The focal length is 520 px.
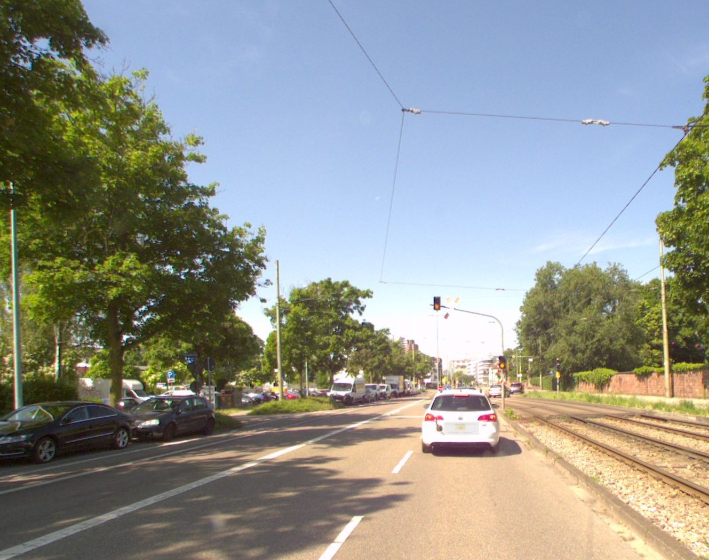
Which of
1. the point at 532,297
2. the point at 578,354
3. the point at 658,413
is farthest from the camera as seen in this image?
the point at 532,297

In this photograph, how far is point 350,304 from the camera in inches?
2081

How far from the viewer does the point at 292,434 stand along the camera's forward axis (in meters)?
17.5

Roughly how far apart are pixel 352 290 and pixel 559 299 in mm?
33420

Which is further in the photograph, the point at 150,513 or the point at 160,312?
the point at 160,312

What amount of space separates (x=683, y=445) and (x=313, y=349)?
108 feet

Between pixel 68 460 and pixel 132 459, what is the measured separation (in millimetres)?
2155

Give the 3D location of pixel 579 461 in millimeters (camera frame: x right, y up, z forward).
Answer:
(4288, -3345, 8912)

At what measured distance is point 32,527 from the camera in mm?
6131

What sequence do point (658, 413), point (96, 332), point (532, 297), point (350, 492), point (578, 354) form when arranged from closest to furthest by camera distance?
point (350, 492) → point (658, 413) → point (96, 332) → point (578, 354) → point (532, 297)

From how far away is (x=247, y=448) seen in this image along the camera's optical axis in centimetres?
1325

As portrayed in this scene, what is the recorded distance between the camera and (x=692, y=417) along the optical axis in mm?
16577

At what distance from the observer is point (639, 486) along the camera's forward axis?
6599mm

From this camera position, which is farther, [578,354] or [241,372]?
[241,372]

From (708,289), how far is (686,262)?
247 centimetres

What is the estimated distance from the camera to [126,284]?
1885 centimetres

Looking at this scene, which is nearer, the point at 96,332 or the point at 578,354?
the point at 96,332

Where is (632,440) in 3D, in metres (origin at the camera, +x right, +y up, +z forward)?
(7.22, -4.01, 11.93)

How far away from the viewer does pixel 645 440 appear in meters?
11.6

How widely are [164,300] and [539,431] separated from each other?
14.1m

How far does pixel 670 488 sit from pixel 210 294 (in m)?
17.9

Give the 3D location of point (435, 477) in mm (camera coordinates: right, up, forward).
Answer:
(1322, -3205, 8138)

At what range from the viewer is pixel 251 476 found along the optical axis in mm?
8824
